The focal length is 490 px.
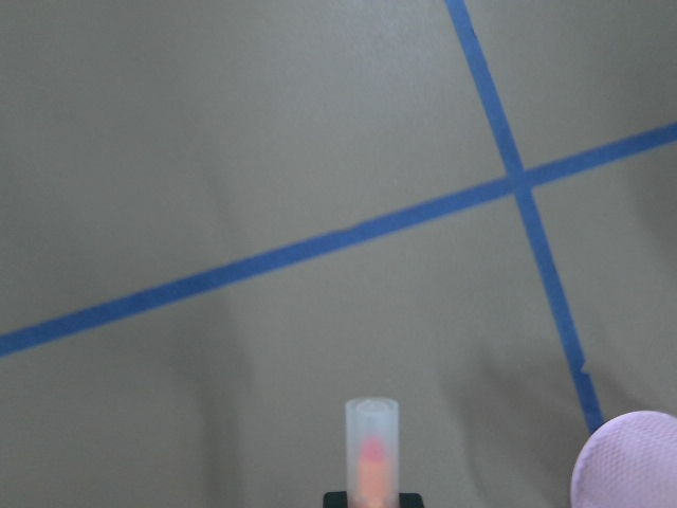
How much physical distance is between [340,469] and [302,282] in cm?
10.1

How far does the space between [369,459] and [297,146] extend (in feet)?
0.570

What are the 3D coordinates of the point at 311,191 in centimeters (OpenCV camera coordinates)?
(-1.5, -3.5, 26.5)

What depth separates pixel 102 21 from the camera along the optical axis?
0.855 ft

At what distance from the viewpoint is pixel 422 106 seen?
27.2 centimetres

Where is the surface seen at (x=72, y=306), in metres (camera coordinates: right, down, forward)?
(-0.137, 0.026, 0.252)

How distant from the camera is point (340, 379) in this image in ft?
0.857

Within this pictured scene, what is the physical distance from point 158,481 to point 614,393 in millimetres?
250

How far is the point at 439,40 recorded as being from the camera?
275 mm

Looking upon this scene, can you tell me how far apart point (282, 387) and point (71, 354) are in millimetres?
110

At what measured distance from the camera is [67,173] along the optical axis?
0.838 feet

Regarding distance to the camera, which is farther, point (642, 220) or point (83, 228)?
point (642, 220)

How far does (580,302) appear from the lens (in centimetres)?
27.4

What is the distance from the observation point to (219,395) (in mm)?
256

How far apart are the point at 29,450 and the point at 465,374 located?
229 mm

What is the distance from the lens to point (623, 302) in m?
0.276

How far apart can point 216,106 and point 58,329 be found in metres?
0.142

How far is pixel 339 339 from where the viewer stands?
10.33 inches

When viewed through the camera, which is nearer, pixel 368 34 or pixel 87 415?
pixel 87 415

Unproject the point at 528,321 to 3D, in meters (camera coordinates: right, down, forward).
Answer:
(0.105, 0.036, 0.271)
